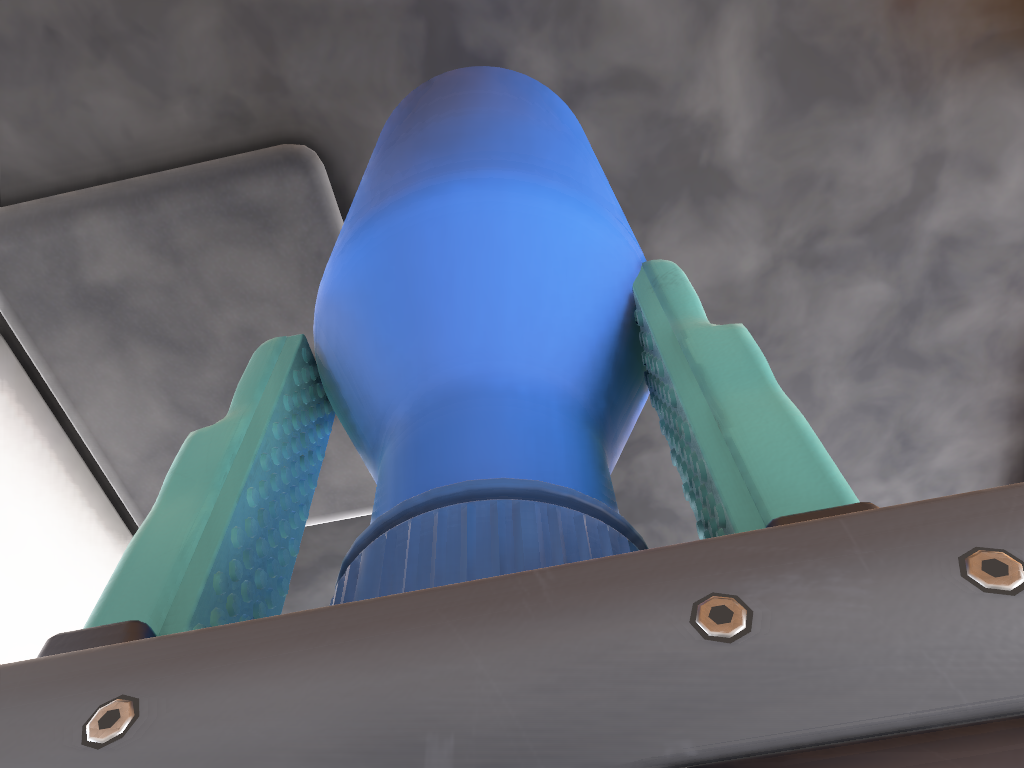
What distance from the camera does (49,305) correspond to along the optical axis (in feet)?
1.199

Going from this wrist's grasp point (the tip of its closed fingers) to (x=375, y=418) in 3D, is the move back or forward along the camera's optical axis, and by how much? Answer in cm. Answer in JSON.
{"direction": "back", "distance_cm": 3.3}

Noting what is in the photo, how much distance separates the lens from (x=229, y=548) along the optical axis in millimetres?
102

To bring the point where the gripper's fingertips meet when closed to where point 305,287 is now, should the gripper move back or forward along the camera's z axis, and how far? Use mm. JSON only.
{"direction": "forward", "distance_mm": 213}

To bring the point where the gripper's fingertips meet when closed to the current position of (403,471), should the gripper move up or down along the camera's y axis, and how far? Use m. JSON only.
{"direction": "down", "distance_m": 0.020}

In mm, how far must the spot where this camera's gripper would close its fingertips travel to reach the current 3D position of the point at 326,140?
246

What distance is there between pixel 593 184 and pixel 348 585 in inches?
4.00

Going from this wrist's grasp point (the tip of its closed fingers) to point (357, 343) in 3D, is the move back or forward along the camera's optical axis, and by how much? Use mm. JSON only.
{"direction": "back", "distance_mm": 25}

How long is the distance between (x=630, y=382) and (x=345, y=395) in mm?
50

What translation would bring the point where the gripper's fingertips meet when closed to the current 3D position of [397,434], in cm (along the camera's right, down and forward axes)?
(-0.9, 1.6, -4.2)

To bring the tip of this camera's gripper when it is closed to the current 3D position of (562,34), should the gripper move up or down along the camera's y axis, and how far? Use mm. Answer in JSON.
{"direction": "up", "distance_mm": 149}

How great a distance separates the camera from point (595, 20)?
0.335m

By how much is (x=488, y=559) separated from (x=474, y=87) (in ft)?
0.515

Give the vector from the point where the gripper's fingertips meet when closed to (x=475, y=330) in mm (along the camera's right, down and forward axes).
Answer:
(2, 0, -37)

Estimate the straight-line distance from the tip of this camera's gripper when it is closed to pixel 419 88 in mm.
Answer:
109

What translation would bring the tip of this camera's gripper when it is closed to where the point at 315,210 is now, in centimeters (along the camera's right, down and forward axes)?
(-8.3, -7.2, 19.5)

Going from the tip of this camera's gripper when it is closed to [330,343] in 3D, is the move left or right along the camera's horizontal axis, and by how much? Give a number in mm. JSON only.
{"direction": "left", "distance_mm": 25}

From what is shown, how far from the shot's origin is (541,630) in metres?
0.061

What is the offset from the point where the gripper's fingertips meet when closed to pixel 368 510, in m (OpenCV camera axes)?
(-0.077, 0.083, 0.293)

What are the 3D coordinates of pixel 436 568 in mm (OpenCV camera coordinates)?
(-8, 19, 76)
